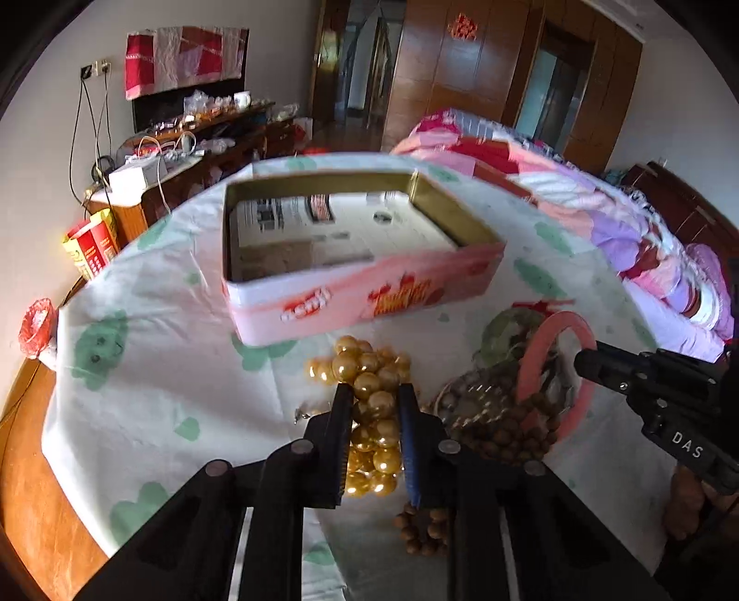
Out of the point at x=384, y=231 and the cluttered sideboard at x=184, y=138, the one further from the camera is the cluttered sideboard at x=184, y=138.
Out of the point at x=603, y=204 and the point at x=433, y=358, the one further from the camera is the point at x=603, y=204.
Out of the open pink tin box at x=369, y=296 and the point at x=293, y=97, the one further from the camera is the point at x=293, y=97.
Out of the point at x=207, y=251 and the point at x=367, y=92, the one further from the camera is the point at x=367, y=92.
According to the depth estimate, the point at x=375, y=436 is 4 inches from the camera.
